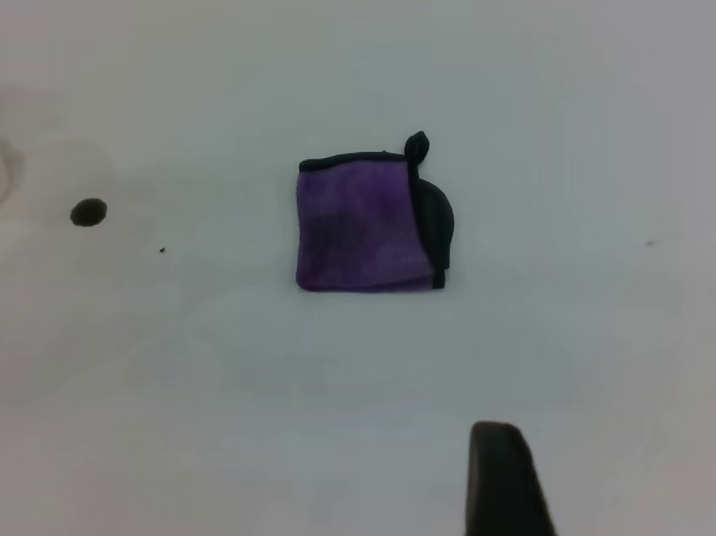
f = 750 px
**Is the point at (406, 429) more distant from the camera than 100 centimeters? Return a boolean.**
false

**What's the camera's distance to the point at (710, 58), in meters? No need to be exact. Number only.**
0.67

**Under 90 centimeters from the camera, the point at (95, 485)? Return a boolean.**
true

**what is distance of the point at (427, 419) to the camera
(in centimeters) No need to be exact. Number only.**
50

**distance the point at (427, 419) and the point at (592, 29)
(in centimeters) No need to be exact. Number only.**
42

